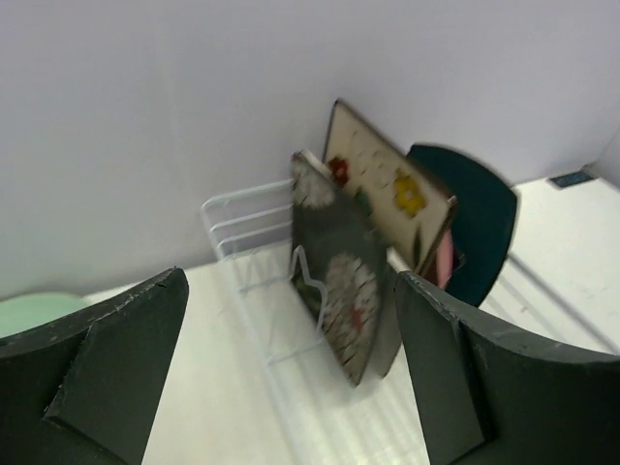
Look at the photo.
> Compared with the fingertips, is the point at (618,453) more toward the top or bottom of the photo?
bottom
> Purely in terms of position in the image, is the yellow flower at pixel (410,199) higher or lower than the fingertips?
higher
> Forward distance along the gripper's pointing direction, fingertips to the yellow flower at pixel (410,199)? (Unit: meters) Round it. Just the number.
0.17
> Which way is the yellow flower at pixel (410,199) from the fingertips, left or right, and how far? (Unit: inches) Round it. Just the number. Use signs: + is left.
-4
